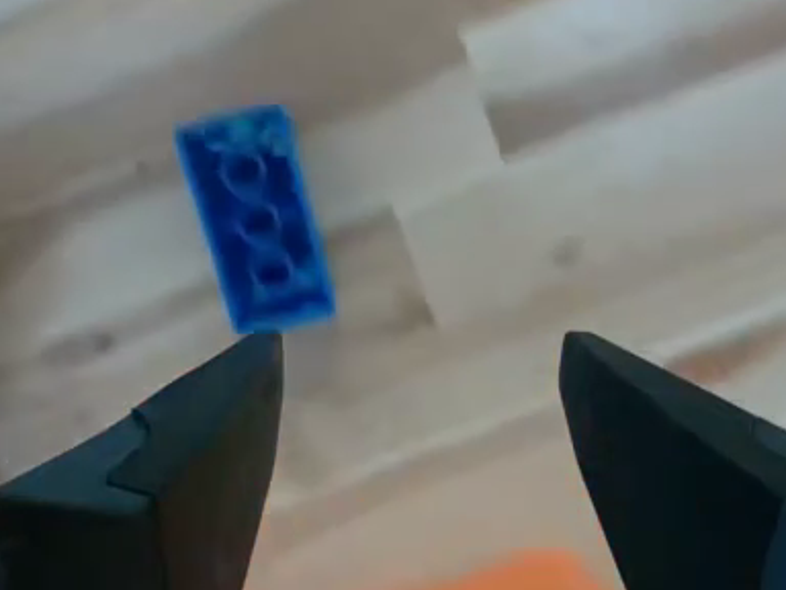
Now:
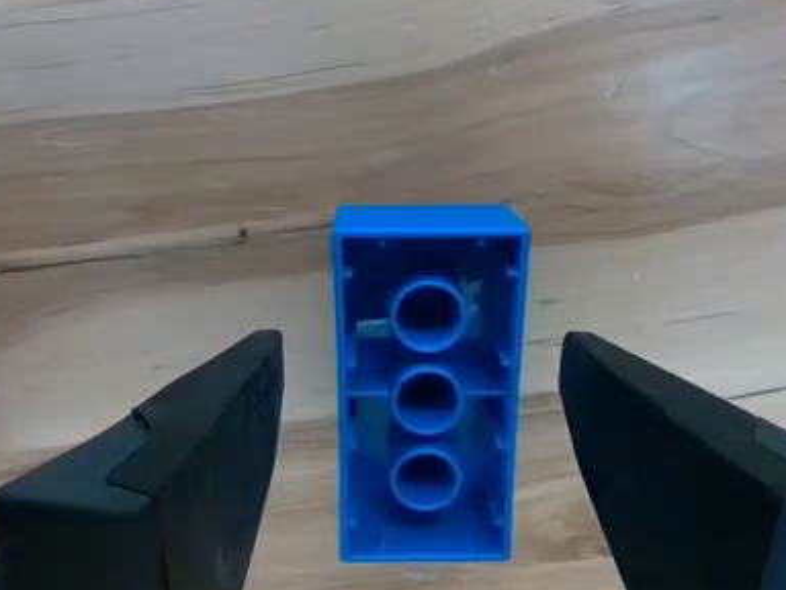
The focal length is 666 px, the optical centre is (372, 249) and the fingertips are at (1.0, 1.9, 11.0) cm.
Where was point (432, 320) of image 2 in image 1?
[248, 177]
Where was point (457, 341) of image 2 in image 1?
[264, 185]
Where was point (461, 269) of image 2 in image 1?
[253, 144]
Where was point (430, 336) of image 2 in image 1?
[249, 188]
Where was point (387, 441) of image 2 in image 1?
[244, 260]
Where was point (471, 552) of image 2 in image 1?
[309, 315]
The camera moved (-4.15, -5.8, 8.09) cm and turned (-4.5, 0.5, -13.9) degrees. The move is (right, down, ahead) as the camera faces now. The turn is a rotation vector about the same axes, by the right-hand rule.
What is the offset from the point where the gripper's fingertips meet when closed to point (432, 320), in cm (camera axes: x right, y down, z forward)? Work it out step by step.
In image 1: (248, 177)
Lens distortion: small
Without the rotation = (248, 177) rotated by (4.5, -0.5, 13.9) degrees = (268, 95)
Disparity in y = 95 - 320 = -225 px
Pixels from centre = 95 - 249 = -154 px
Depth = (focal length * move down - pixels from centre * move ahead) / disparity = (666 * (-5.8) - (-154) * 8.09) / (-225) = (-3862.8 - (-1245.86)) / (-225) = -2616.94 / (-225) = 11.6 cm
Right of the camera = (x - centre x) * depth / focal length = (432 - 372) * 11.6 / 666 = 1.0 cm
Down from the camera = (y - centre y) * depth / focal length = (320 - 249) * 11.6 / 666 = 1.2 cm
From the fingertips = (right, down, depth) - fingertips = (1.0, 1.2, 11.6) - (1.0, 1.9, 11.0) = (0.0, -0.7, 0.6) cm
Is that point where the fingertips would close? maybe
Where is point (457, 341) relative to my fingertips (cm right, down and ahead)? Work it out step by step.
In image 1: (264, 185)
Lens distortion: small
Without the rotation = (264, 185) rotated by (4.5, -0.5, 13.9) degrees = (282, 107)
Disparity in y = 107 - 341 = -234 px
Pixels from centre = 107 - 249 = -142 px
Depth = (focal length * move down - pixels from centre * move ahead) / disparity = (666 * (-5.8) - (-142) * 8.09) / (-234) = (-3862.8 - (-1148.78)) / (-234) = -2714.02 / (-234) = 11.6 cm
Right of the camera = (x - centre x) * depth / focal length = (457 - 372) * 11.6 / 666 = 1.5 cm
Down from the camera = (y - centre y) * depth / focal length = (341 - 249) * 11.6 / 666 = 1.6 cm
From the fingertips = (right, down, depth) - fingertips = (1.5, 1.6, 11.6) - (1.0, 1.9, 11.0) = (0.5, -0.3, 0.6) cm
Is that point where the fingertips would close? maybe
